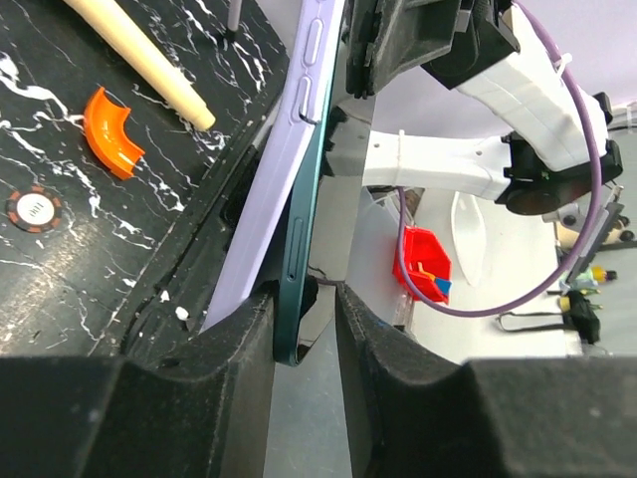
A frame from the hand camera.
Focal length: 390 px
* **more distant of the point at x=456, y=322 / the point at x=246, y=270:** The point at x=456, y=322
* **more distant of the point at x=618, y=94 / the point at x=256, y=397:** The point at x=618, y=94
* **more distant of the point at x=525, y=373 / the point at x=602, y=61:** The point at x=602, y=61
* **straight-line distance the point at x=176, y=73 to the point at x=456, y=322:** 231.4 cm
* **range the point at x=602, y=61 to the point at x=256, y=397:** 73.4 cm
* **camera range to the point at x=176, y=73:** 43.1 cm
